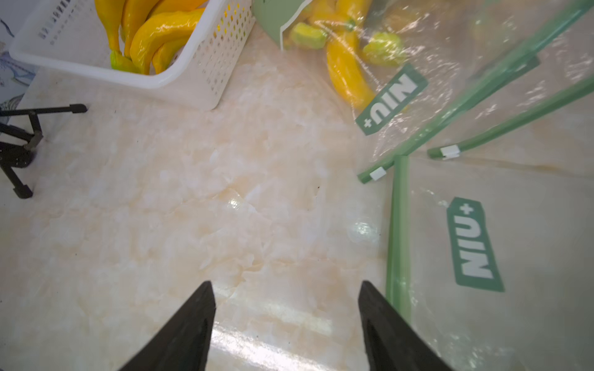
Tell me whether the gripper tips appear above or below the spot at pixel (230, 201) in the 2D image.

below

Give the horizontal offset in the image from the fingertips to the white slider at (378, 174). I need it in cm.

right by 10 centimetres

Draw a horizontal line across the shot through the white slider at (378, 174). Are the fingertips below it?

yes

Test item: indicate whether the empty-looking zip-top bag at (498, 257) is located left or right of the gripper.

right

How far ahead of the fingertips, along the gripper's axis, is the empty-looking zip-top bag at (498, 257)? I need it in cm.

8 centimetres

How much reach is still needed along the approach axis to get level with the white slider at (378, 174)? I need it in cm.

15 centimetres

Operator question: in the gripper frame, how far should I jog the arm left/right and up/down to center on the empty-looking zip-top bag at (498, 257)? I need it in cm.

right by 19 centimetres, down by 6 centimetres

